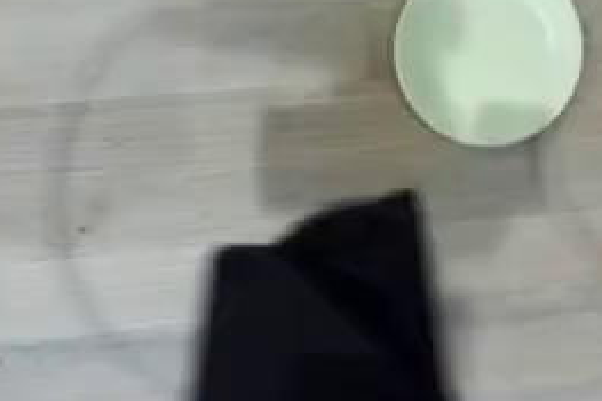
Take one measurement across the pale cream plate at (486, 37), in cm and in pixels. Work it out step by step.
Physical size ≈ 11.4 cm
Edges: (394, 50), (582, 50)
Apparent size = 582 − 394 = 188 px
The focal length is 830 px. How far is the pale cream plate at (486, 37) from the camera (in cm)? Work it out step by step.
Depth = focal length × physical size ÷ apparent size = 830 × 11.4 ÷ 188 = 50.3 cm
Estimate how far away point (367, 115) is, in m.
0.504
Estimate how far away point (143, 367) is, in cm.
50.2
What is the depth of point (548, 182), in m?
0.517
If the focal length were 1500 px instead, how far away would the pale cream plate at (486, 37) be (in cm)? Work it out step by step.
Depth = focal length × physical size ÷ apparent size = 1500 × 11.4 ÷ 188 = 91.0 cm
